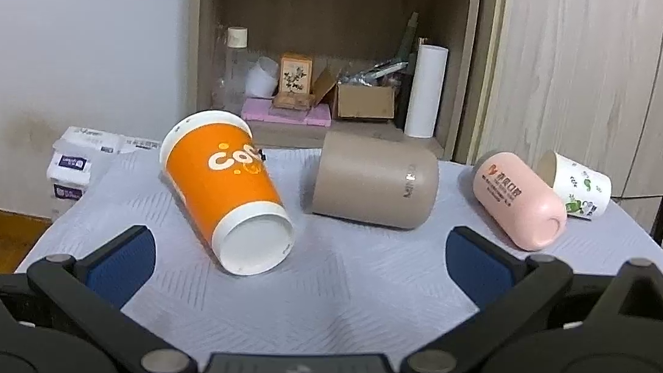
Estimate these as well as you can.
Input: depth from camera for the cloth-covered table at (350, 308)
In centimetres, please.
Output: 29.0 cm
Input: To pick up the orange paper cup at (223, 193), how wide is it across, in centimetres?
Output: 7.0 cm
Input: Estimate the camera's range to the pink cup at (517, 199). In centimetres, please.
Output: 36.8 cm
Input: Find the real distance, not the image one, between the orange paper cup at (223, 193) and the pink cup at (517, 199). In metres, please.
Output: 0.255 m
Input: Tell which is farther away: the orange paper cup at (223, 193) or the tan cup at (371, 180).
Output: the tan cup
